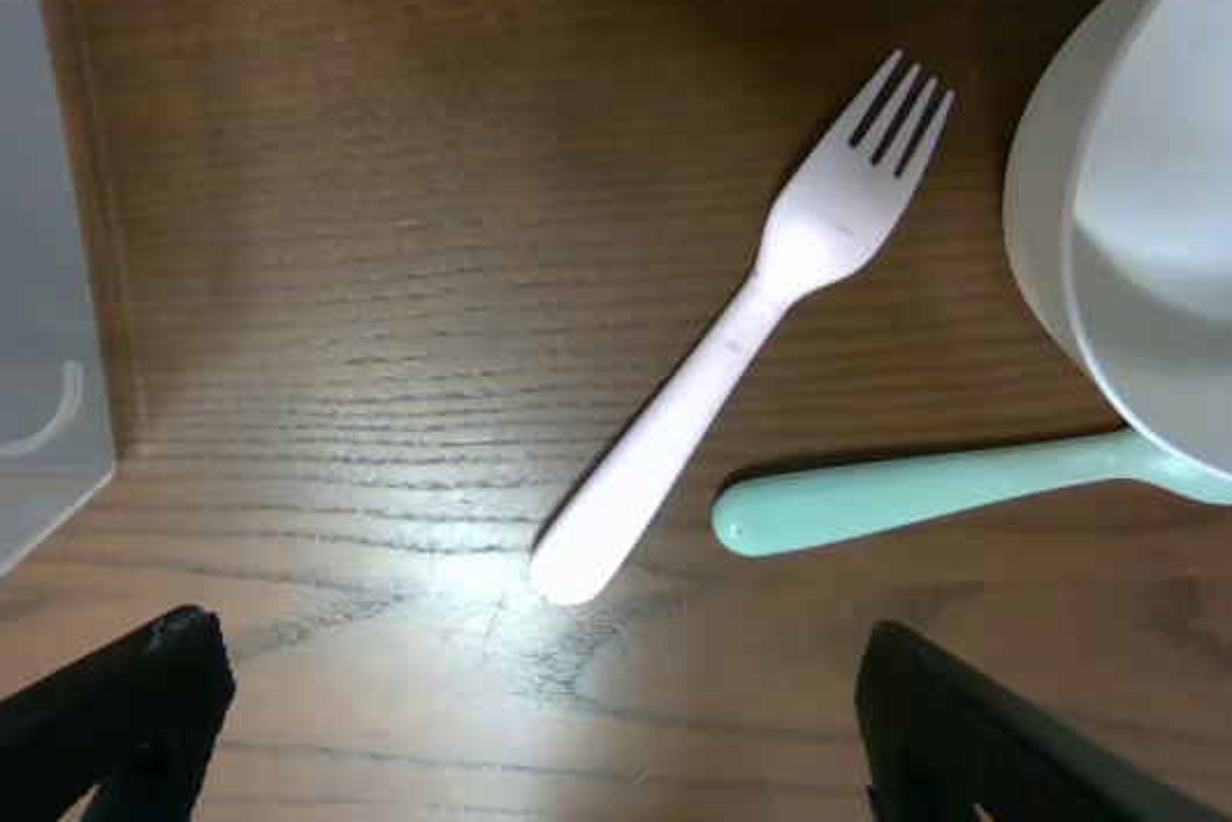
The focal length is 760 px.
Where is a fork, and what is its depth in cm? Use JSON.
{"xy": [845, 196], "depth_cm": 16.7}
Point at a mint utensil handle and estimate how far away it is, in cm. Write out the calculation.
Position in the image: (803, 509)
Edges: (716, 523), (1159, 460)
Span in the image = √((1159 - 716)² + (523 - 460)²) = 447 px
True span ≈ 11.1 cm
Distance from the camera = focal length · true span / span in the image = 760 · 11.1 / 447 = 18.9 cm
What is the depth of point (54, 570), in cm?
22.8
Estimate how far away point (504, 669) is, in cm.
22.7
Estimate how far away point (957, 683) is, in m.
0.075
